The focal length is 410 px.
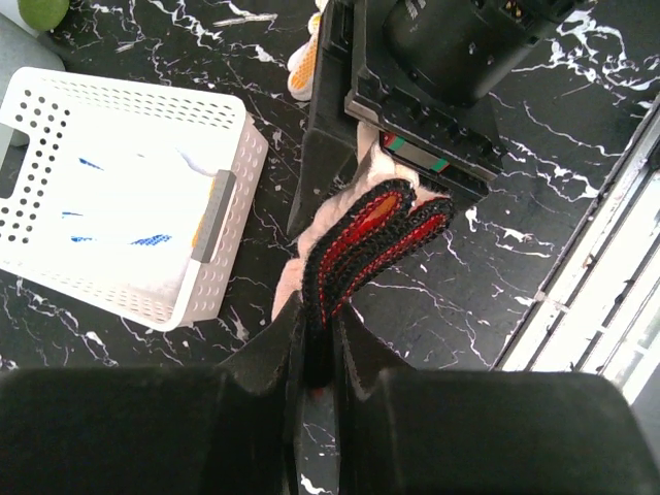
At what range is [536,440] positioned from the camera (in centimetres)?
3.0

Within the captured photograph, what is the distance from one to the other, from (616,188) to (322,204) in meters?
0.276

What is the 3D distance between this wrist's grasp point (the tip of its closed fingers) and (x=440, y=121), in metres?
0.091

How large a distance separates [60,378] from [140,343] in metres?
0.450

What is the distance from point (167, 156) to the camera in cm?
44.2

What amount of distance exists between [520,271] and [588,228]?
0.210ft

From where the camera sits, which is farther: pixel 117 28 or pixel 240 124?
pixel 117 28

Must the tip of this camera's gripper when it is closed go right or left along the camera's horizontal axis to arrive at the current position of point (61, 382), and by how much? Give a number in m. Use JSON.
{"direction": "left", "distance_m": 0.021}

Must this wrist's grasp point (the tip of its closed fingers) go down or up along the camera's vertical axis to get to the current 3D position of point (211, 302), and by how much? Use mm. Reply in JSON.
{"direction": "down", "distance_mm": 31}

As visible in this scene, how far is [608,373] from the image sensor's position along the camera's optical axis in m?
0.312

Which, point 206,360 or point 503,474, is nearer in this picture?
point 503,474

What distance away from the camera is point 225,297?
416 millimetres

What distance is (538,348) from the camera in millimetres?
329

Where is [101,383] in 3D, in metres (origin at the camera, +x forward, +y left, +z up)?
(0.033, 0.018, -0.011)

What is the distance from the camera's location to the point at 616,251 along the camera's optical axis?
322mm

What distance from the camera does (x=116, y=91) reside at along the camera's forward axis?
40.2 cm

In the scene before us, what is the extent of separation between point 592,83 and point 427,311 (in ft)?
0.798

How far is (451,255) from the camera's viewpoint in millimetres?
358

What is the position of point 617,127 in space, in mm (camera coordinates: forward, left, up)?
(334, -247, 104)

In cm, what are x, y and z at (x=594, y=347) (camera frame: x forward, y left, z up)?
(31.8, -21.7, -7.6)

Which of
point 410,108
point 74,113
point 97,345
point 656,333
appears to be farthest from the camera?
point 74,113

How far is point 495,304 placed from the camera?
343mm

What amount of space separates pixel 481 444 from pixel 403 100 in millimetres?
152

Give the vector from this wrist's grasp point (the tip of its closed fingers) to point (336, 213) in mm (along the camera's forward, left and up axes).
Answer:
(36, -7, 36)

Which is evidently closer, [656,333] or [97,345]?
[656,333]

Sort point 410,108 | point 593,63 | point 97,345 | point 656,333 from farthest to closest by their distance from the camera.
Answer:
1. point 97,345
2. point 593,63
3. point 656,333
4. point 410,108

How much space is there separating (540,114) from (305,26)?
25.6 cm
